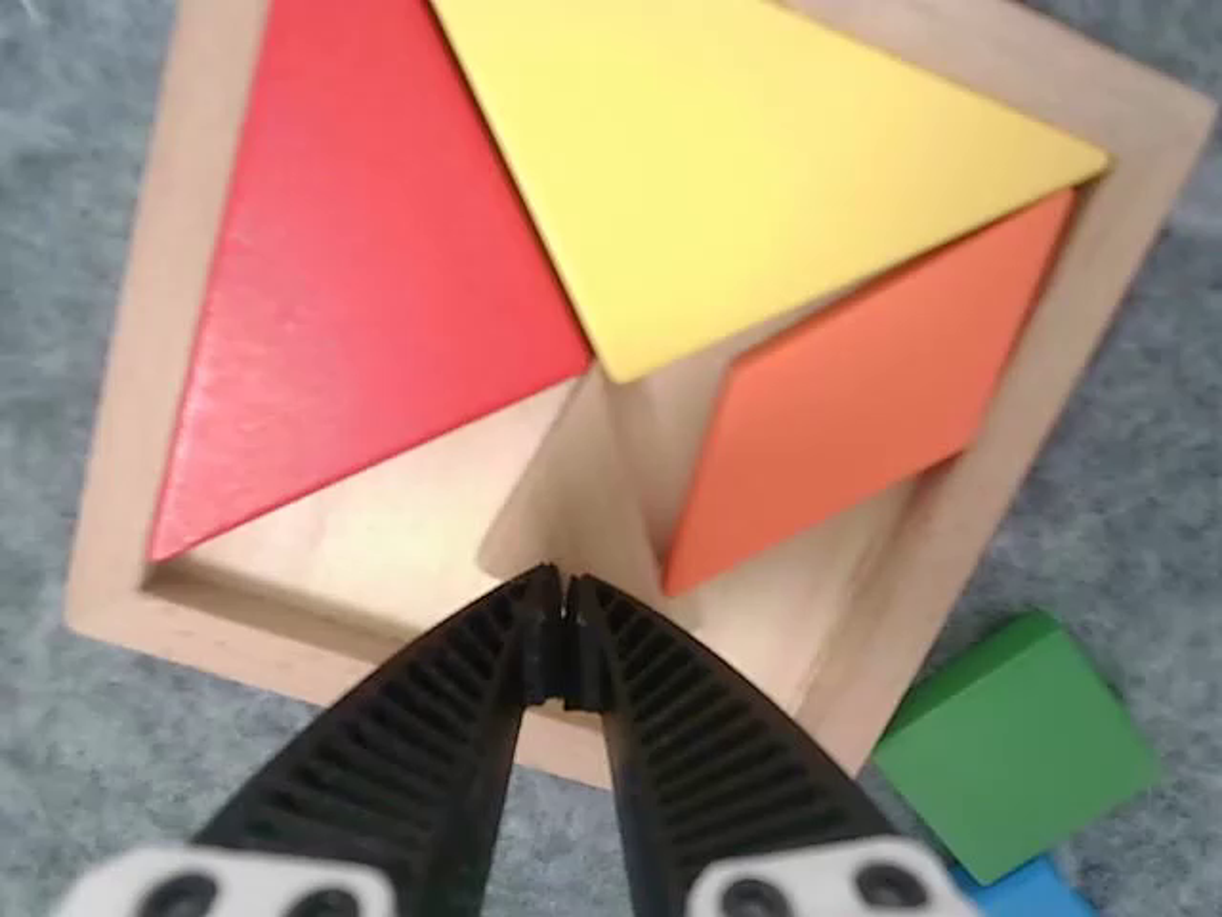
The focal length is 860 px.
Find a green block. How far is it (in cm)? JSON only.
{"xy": [1012, 747], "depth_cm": 13.7}
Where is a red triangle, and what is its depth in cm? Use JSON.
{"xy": [365, 287], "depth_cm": 11.1}
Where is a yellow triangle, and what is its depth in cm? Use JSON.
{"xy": [745, 155], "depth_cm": 10.8}
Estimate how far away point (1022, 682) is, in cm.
13.4
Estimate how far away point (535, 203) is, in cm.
10.8
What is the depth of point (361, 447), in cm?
11.8
